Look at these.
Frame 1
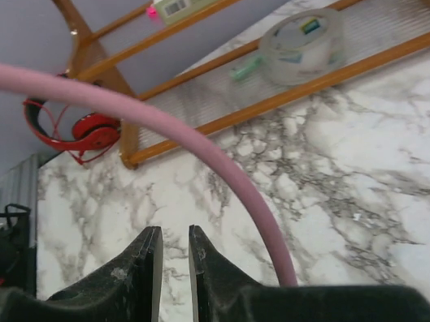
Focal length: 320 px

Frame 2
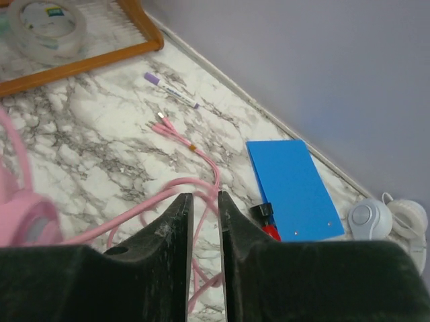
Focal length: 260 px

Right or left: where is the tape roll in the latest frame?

left

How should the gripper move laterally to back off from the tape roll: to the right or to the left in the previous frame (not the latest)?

left

